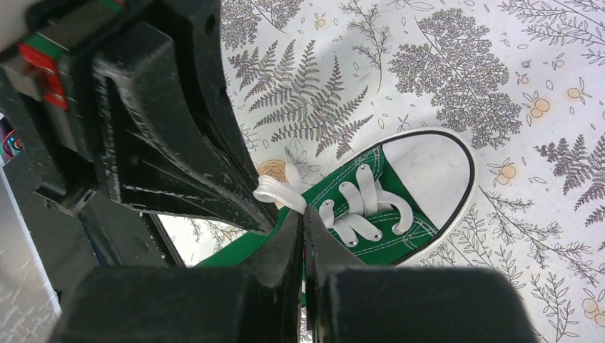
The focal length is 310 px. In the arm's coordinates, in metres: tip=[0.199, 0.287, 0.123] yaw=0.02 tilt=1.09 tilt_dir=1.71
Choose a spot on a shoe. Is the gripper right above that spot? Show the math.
Shoe: pixel (392, 199)
Spot straight below the gripper: (336, 223)
Error right in the picture: about 0.044 m
Error up in the picture: about 0.013 m
Picture right, in the arm's axes = (cos(yaw), sin(yaw)) = (cos(0.02), sin(0.02)) = (1.000, 0.020)
Picture up, in the arm's axes = (-sin(yaw), cos(yaw)) = (-0.020, 1.000)
Move = error right * picture right + error up * picture up = 0.044 * (1.000, 0.020) + 0.013 * (-0.020, 1.000) = (0.044, 0.014) m
Target = tip + move = (0.199, 0.287) + (0.044, 0.014) = (0.243, 0.301) m
Distance to move = sqrt(0.044^2 + 0.014^2) = 0.046 m
Lined up (within 0.02 m)? 0.046 >= 0.02, so no
